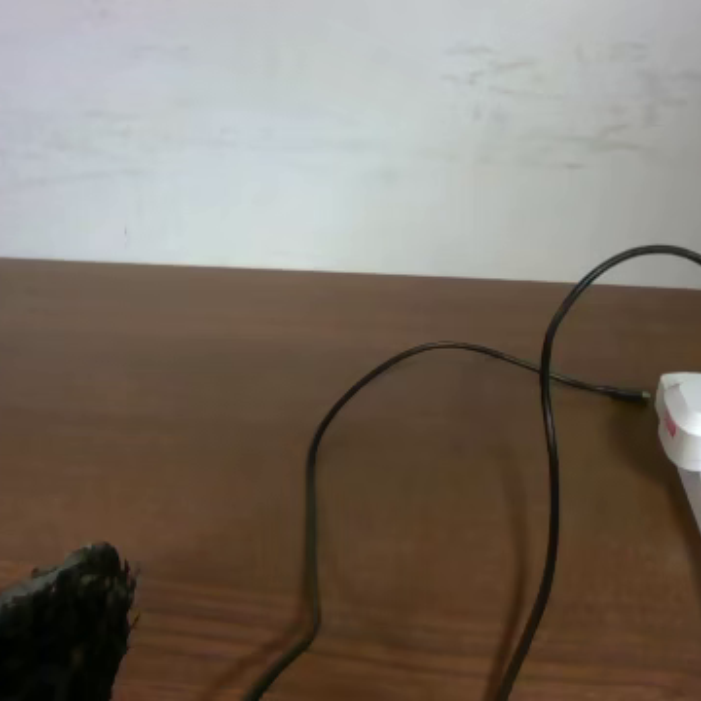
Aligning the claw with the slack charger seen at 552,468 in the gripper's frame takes 70 millimetres right and 152 millimetres down.
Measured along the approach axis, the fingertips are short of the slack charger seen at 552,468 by 245 millimetres.
